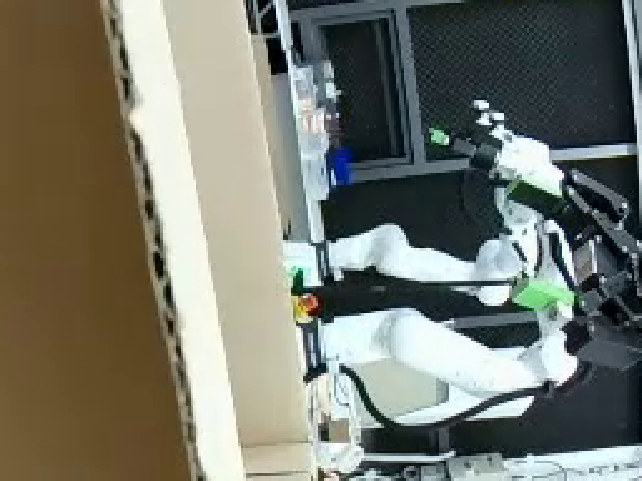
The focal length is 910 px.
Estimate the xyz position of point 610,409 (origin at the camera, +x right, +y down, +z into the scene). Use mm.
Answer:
(1745, 960, 5183)

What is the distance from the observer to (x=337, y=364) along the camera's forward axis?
2.10 m

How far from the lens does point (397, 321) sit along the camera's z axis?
2.03 meters

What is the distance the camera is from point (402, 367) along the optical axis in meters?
2.04

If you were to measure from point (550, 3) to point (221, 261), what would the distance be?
4.45m

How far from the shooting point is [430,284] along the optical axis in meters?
2.68

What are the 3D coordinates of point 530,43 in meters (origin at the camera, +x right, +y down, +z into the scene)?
(1.106, -1.039, 4.632)

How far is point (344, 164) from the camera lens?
4.83 metres

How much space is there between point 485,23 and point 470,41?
123mm

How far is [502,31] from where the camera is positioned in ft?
15.18

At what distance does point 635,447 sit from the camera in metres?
5.20

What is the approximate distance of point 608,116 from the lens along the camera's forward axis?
4697 millimetres

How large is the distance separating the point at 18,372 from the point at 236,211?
27.4 centimetres

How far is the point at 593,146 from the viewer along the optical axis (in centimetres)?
473.9

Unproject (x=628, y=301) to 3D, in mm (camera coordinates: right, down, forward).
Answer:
(221, 39, 627)

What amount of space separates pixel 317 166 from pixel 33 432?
4056 mm
